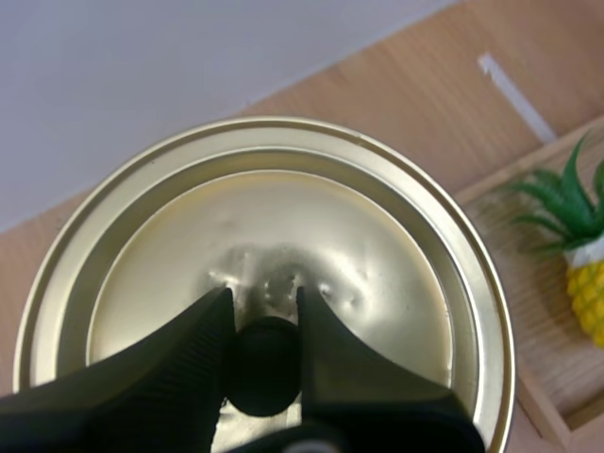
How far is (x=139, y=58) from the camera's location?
0.275 metres

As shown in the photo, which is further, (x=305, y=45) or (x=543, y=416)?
(x=305, y=45)

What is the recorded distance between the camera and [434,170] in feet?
0.922

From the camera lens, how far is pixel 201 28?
0.914 ft

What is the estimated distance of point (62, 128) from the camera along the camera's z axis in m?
0.275

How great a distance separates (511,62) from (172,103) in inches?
10.93

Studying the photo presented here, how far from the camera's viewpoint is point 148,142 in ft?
0.956

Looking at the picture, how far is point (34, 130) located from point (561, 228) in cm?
36.7

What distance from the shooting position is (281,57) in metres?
0.293

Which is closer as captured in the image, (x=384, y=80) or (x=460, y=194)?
(x=460, y=194)

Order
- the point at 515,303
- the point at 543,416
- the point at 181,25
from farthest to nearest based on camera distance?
the point at 181,25
the point at 515,303
the point at 543,416

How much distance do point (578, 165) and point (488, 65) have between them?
0.350ft

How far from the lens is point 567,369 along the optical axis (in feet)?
0.768

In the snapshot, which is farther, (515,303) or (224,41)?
(224,41)

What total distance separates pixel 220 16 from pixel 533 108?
25.6 cm

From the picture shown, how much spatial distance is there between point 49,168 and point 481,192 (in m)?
0.320

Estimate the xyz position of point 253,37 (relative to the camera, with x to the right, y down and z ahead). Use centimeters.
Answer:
(-4.4, -14.8, 28.7)

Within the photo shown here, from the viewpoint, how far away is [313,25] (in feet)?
0.959

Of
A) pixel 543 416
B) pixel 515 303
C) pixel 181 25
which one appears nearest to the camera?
pixel 543 416

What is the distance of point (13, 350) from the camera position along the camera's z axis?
0.857 feet

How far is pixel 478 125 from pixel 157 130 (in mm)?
255

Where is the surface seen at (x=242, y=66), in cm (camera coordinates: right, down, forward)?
(-5.3, -12.6, 29.0)

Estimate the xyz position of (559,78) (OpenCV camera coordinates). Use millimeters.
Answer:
(203, -119, 295)
